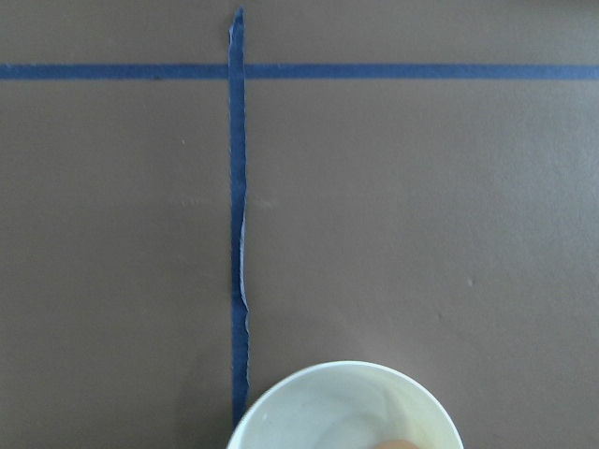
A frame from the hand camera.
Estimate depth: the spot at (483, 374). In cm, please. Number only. 28.0
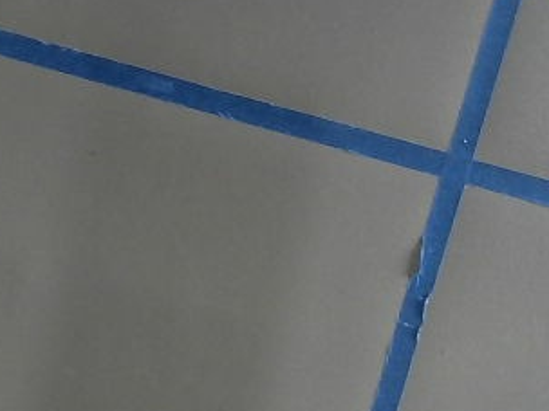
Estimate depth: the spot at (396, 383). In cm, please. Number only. 33.3
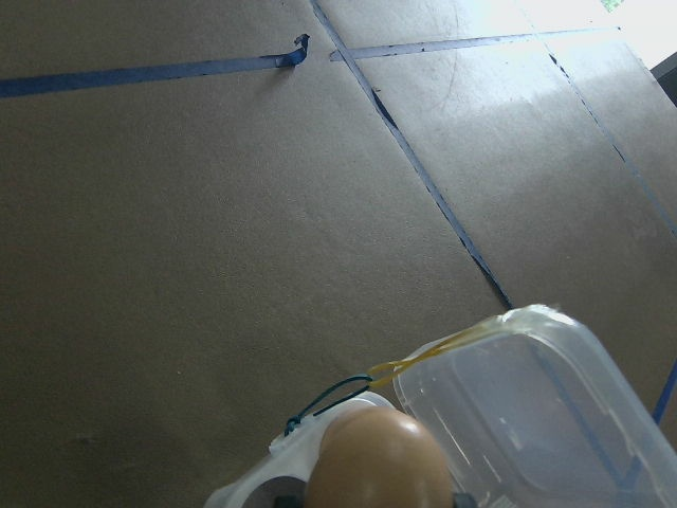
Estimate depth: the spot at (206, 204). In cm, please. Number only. 26.9
